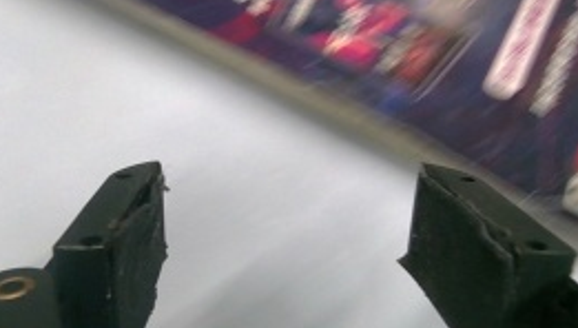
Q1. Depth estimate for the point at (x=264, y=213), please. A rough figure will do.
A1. Roughly 14 centimetres.

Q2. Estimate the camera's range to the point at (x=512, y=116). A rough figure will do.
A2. Close to 16 centimetres.

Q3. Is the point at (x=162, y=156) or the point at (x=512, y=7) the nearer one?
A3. The point at (x=162, y=156) is in front.

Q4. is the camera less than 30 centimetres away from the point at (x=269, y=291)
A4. yes

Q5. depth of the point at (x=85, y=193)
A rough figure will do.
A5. Approximately 14 centimetres.

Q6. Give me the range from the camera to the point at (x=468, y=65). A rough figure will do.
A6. 17 centimetres.

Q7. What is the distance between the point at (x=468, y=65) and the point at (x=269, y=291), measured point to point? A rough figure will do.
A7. I'd say 11 centimetres.

